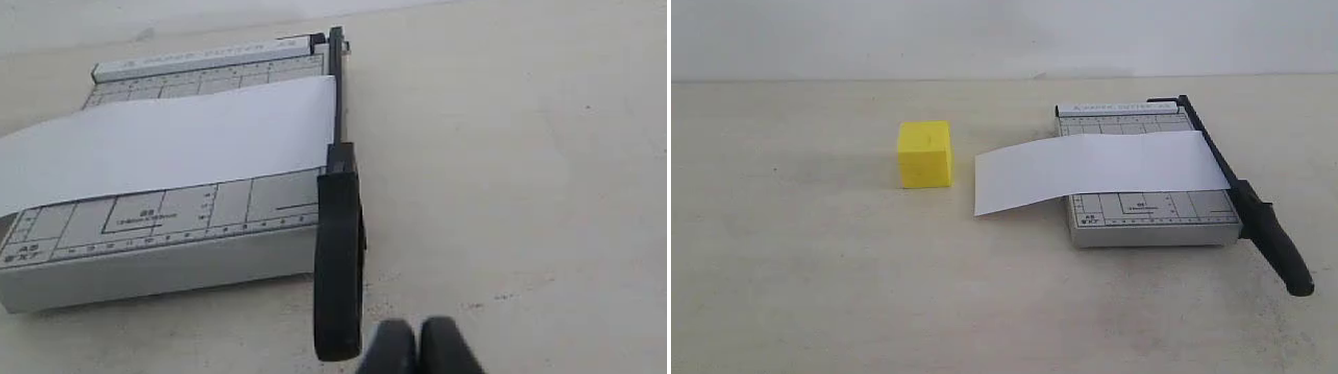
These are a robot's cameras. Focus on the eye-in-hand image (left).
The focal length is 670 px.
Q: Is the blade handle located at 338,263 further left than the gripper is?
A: yes
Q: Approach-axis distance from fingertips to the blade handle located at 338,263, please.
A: 6.1 inches
